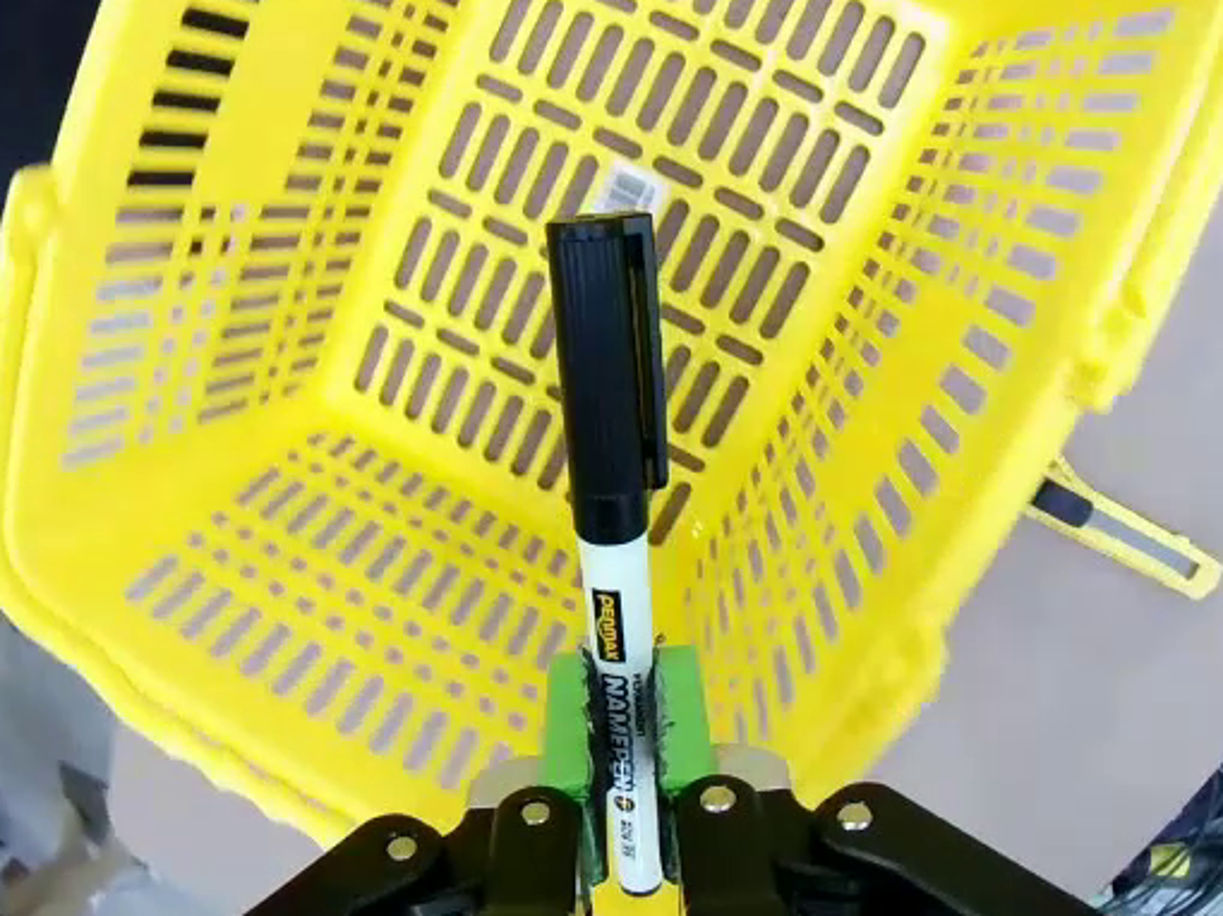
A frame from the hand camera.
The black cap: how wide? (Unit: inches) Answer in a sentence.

I'd put it at 0.5 inches.

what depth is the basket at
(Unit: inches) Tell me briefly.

Close to 12.2 inches.

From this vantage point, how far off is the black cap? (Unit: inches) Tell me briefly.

4.5 inches from the camera.

